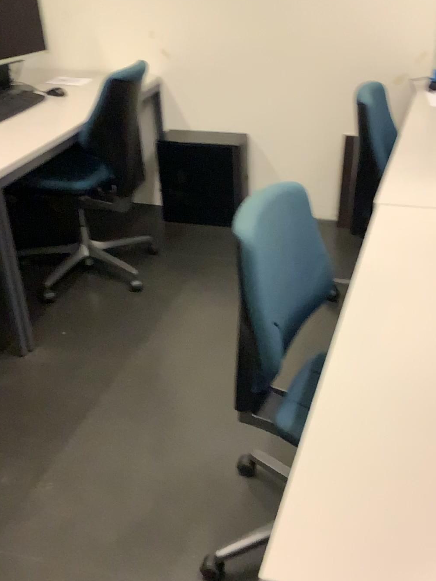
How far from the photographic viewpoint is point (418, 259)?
1.77 m

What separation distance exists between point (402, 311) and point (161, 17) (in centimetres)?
266

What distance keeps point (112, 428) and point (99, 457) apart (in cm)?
15

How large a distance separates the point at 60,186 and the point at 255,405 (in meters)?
1.69

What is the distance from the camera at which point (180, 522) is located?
197cm

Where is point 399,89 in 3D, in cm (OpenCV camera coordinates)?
(89, -99, 341)

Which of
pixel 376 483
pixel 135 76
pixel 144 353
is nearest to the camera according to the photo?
pixel 376 483

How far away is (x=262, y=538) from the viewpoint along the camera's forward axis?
6.11 ft

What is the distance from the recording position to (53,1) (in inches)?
149

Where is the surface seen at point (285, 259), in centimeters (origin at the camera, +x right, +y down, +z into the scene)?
(16, -7, 160)

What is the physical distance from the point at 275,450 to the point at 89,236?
208cm

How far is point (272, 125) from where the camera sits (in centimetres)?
373

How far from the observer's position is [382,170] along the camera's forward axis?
253 cm

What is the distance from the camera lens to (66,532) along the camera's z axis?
195 cm

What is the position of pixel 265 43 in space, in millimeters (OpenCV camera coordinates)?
(242, -1248, 3546)

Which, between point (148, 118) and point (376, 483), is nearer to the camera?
point (376, 483)

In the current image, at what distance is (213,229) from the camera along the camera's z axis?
3957 mm

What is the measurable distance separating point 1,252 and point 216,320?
931mm

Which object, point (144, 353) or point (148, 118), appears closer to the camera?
point (144, 353)

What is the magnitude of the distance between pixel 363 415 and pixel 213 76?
2.85m

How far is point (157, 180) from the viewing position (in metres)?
3.95

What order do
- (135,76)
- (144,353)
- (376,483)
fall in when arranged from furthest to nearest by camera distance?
(135,76), (144,353), (376,483)
